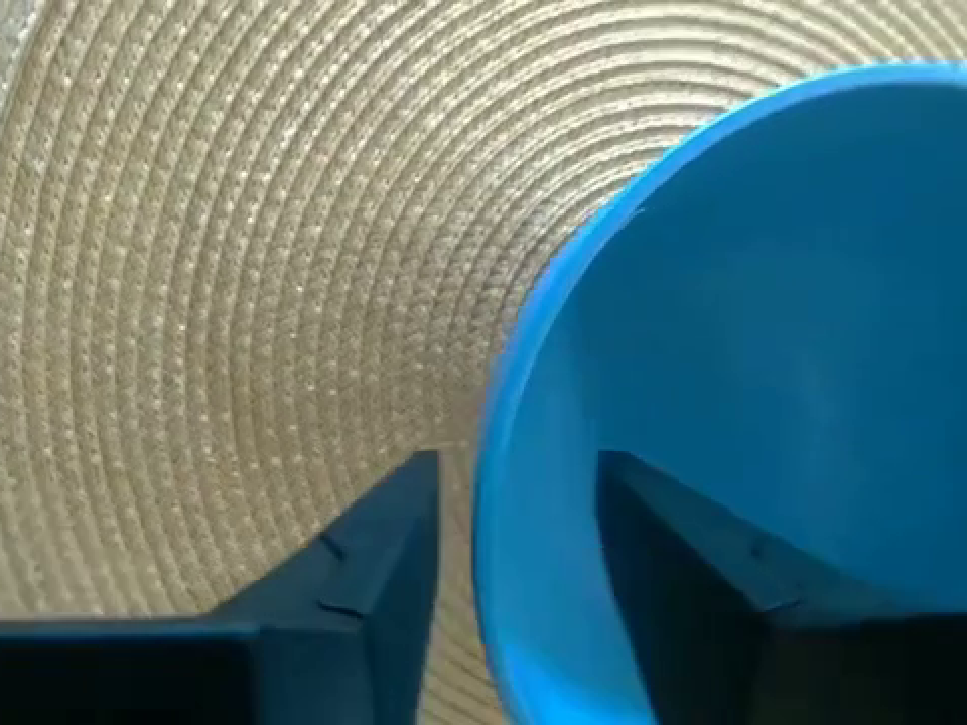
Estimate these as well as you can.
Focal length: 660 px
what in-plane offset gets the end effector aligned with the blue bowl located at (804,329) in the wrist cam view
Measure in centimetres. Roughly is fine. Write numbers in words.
Right eight centimetres; up one centimetre.

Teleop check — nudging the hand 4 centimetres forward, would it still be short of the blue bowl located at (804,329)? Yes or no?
Yes.

